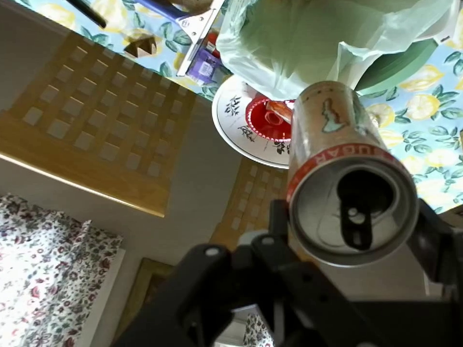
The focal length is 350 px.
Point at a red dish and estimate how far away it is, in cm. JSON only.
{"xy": [268, 124], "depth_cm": 84.9}
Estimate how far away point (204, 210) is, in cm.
155.4
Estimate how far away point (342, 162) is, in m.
0.14
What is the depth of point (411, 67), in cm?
43.4
